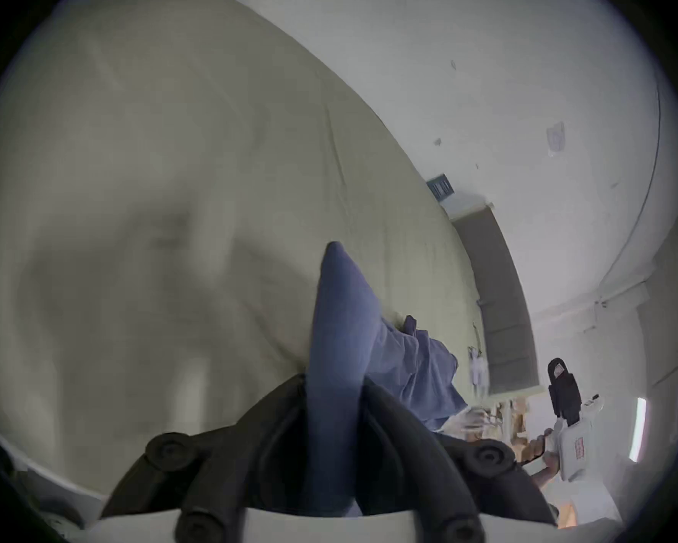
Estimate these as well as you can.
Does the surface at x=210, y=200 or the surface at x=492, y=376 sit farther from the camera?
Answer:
The surface at x=492, y=376 is deeper.
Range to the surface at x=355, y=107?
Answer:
About 27.1 inches.
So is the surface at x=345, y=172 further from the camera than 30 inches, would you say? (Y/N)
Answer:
N
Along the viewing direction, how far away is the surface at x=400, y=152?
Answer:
Approximately 36.2 inches.
